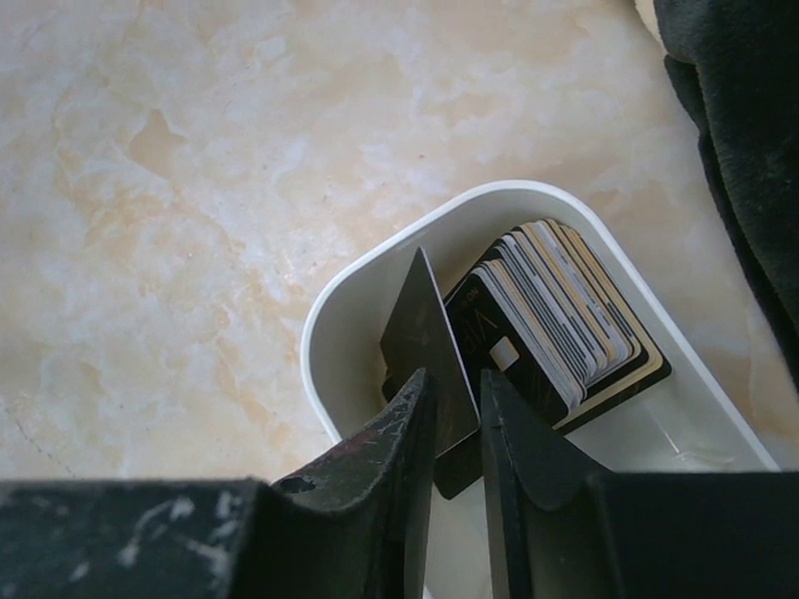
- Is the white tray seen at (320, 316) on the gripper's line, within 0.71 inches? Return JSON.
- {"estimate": false}
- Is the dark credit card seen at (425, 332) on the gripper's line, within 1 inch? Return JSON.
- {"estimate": true}
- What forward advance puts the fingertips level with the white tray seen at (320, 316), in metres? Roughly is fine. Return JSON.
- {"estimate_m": 0.03}
